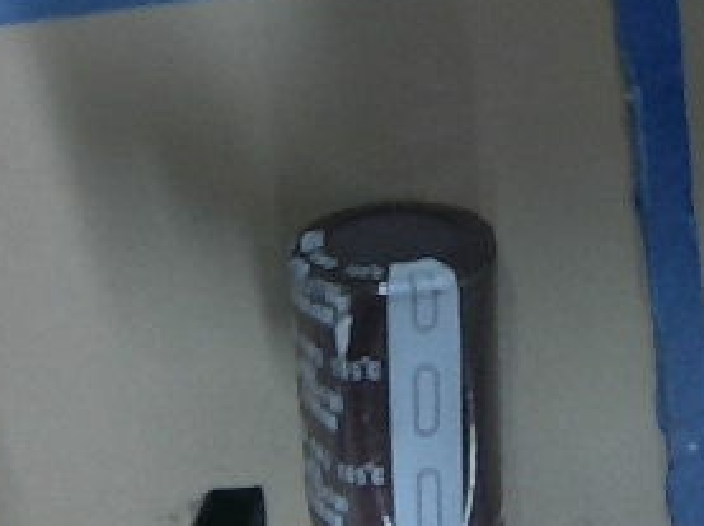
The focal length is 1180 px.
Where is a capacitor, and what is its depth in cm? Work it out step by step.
Position in the image: (392, 280)
Edges: (300, 406), (493, 401)
Apparent size = sqrt((493 - 300)**2 + (406 - 401)**2) = 193 px
Actual size ~ 2.8 cm
Depth = focal length * actual size / apparent size = 1180 * 2.8 / 193 = 17.1 cm
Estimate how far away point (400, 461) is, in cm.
16.5
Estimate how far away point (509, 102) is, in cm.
18.0
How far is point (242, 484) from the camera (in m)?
0.200
